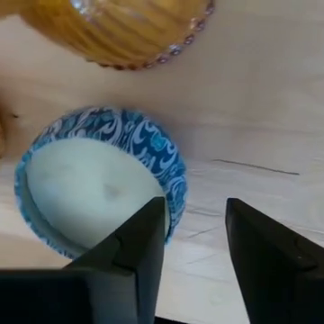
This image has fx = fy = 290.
distance from camera to the surface at <38, 114> (metres)? Digits only.

0.133

Find the depth of the blue-patterned candle holder @ <101, 188>. Measure in metres. Digits only.

0.114

Estimate the true distance between the surface at <38, 114> and the surface at <125, 54>. Measure in metres. Digits only.

0.059

Is the surface at <291, 109> more than 0.06 m from where the picture was taken?

Yes

